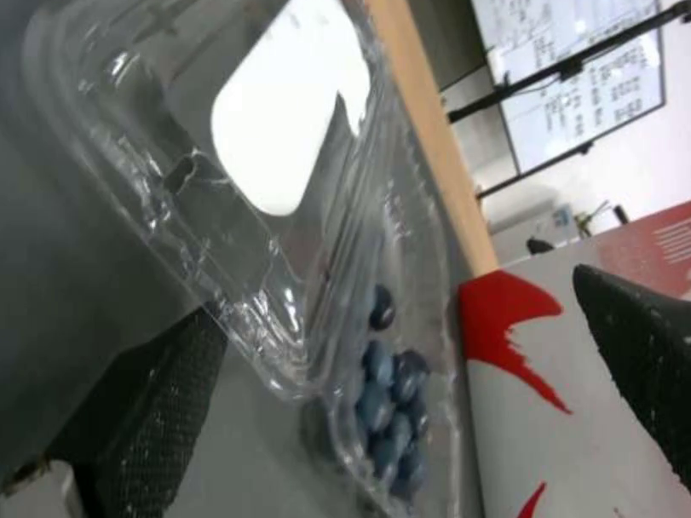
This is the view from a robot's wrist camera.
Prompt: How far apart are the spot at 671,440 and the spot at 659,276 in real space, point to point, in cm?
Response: 31.0 cm

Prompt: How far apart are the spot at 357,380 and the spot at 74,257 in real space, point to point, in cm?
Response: 11.0 cm

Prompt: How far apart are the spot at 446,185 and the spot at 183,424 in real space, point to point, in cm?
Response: 48.2 cm

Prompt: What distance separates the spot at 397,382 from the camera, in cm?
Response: 19.0 cm

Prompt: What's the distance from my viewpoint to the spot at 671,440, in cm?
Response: 8.0 cm

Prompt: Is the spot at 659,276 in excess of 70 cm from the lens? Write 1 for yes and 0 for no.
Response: 0

